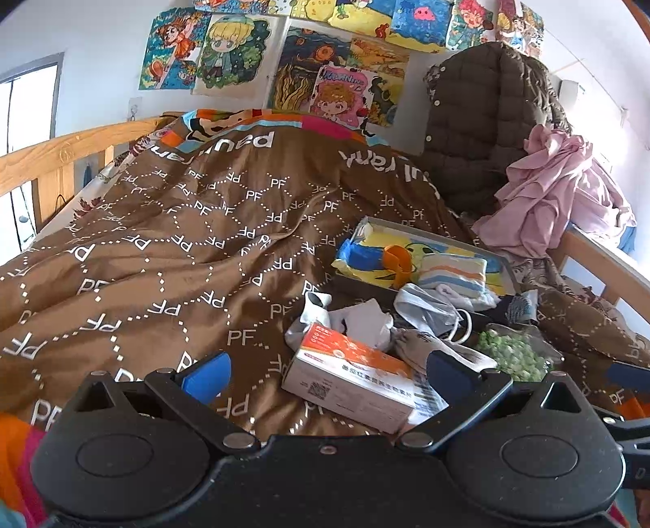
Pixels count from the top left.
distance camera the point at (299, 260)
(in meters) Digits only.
0.505

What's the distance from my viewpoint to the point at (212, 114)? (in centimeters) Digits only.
92.9

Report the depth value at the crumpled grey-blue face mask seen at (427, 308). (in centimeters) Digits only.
39.0

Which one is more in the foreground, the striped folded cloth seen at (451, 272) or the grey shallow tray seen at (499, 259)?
striped folded cloth

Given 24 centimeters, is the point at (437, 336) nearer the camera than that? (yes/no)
no

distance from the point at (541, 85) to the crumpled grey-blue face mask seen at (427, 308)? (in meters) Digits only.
0.940

